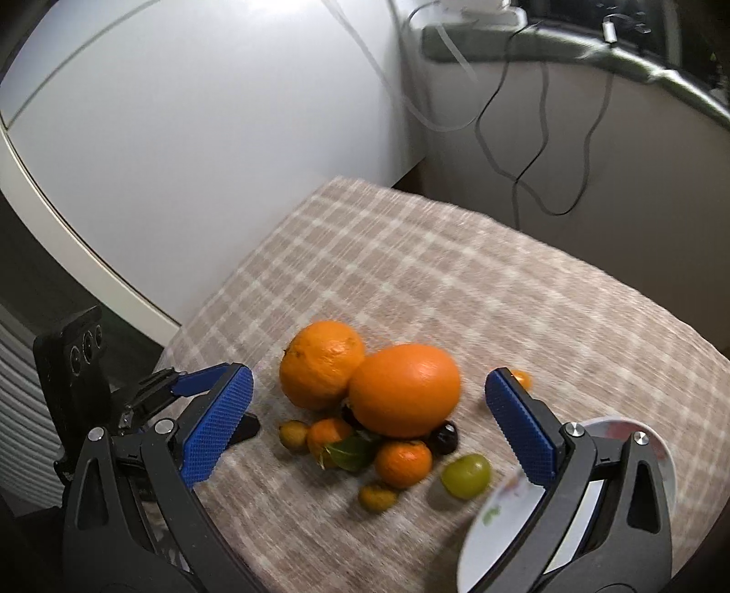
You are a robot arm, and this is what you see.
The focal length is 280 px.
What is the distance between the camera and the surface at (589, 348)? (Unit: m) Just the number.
0.182

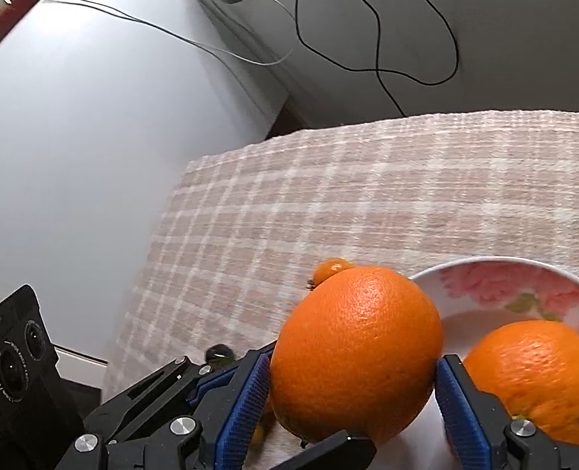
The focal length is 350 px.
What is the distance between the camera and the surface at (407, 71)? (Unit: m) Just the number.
0.521

